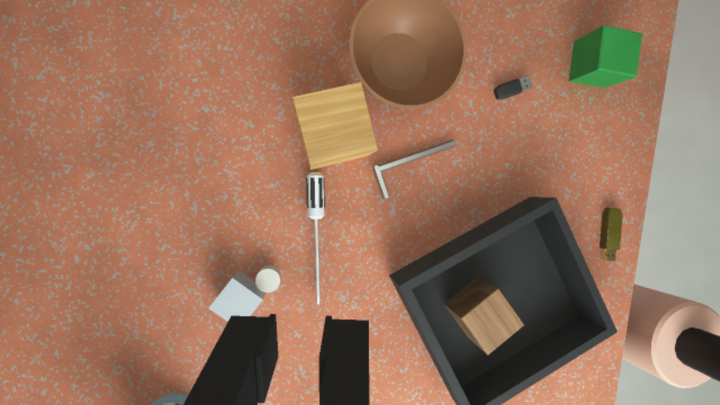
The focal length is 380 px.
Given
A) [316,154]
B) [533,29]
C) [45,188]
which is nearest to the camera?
[316,154]

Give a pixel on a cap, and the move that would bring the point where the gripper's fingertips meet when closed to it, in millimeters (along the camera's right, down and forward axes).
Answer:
(268, 279), offset (-63, 28, 216)

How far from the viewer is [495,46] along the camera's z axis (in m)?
0.365

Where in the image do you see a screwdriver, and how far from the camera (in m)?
(316, 214), 0.331 m

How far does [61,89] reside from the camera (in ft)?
1.025

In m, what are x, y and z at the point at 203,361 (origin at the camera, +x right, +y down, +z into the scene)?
(-0.140, 0.143, 0.336)

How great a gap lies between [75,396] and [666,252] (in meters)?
1.699

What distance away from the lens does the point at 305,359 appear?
34.9 cm

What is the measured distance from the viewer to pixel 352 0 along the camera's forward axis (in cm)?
34.4

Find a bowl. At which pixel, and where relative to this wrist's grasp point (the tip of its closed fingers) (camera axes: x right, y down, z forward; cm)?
(407,51), offset (6.1, -17.9, 23.9)

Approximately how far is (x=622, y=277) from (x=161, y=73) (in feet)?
1.606

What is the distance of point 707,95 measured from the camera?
4.447 feet

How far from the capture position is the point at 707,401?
4.590 feet

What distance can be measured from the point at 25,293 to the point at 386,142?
13.17 inches

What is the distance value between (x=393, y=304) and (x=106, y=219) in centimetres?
26.5

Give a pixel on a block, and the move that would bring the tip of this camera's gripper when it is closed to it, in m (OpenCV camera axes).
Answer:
(334, 125), offset (-0.003, -0.099, 0.182)

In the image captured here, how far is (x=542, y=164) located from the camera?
14.80 inches

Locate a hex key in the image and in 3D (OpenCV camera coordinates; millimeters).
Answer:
(406,160), at (43, -39, 349)

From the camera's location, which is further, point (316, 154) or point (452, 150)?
point (452, 150)

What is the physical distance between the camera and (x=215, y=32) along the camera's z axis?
1.076ft

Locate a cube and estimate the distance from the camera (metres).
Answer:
(484, 314), 0.324 metres

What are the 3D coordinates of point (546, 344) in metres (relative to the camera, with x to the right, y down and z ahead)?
(0.182, 0.139, 0.366)

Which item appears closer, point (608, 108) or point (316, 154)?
point (316, 154)
